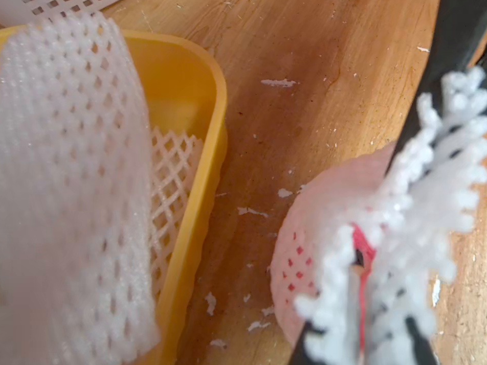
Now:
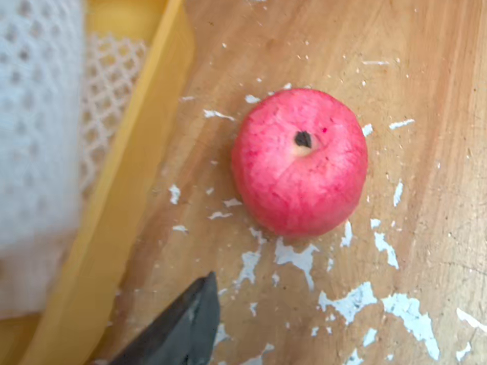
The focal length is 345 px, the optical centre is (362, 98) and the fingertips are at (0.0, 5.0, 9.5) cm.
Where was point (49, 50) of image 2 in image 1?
[122, 162]
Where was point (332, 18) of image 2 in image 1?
[357, 103]
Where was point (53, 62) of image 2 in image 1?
[127, 174]
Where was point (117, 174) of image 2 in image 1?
[177, 290]
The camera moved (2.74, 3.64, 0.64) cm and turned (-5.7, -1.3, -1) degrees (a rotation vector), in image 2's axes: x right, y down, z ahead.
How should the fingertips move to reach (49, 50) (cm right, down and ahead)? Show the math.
Match in image 1: (122, 162)
Lens distortion: small, but non-square pixels can throw off triangulation
Depth ≈ 13.5 cm
Right of the camera = (x - centre x) · depth / focal length = (49 - 362) · 13.5 / 345 = -12.2 cm
Down from the camera = (y - centre y) · depth / focal length = (50 - 98) · 13.5 / 345 = -1.9 cm
From the fingertips = (right, down, depth) - fingertips = (-12.2, -1.9, 13.5) - (0.0, 5.0, 9.5) = (-12.2, -6.9, 4.0) cm
Between the fingers? no
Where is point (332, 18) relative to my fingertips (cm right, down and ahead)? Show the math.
Match in image 1: (357, 103)
Lens distortion: small, but non-square pixels can throw off triangulation
Depth ≈ 28.2 cm
Right of the camera ≈ -2.5 cm
Down from the camera ≈ -6.1 cm
From the fingertips = (right, down, depth) - fingertips = (-2.5, -6.1, 28.2) - (0.0, 5.0, 9.5) = (-2.5, -11.1, 18.7) cm
Between the fingers? no
